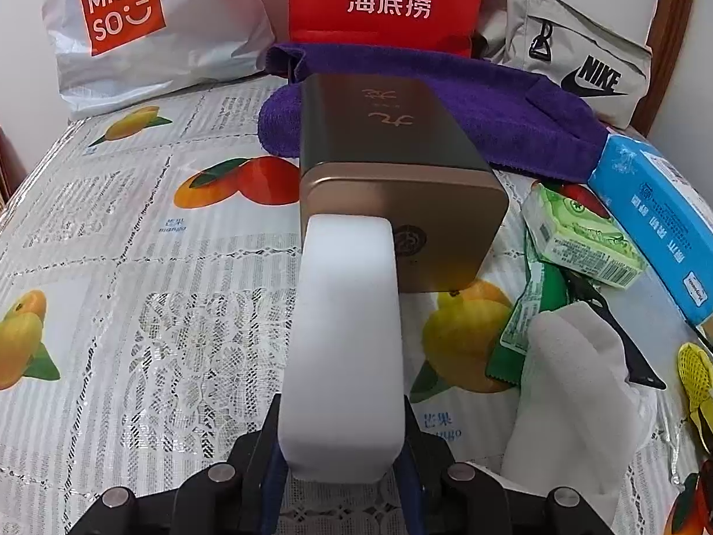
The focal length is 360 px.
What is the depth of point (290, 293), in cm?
16.0
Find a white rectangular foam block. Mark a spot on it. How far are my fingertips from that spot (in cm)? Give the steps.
Where the fingertips would meet: at (339, 407), depth ≈ 13.1 cm
White rectangular foam block: at (340, 418), depth ≈ 8.0 cm
Forward = object depth - fingertip depth = 8.0 - 13.1 = -5.1 cm
Right of the fingertips ≈ 0.0 cm
Down from the fingertips ≈ -1.1 cm
Straight-line distance = √(forward² + right² + down²) = √((-5.1)² + 0.0² + (-1.1)²) = 5.2 cm
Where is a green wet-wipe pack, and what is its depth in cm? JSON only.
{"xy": [547, 290], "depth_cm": 15.9}
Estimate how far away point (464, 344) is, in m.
0.15
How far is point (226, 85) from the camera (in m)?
0.31
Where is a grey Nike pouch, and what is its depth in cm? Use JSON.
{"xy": [527, 43], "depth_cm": 31.9}
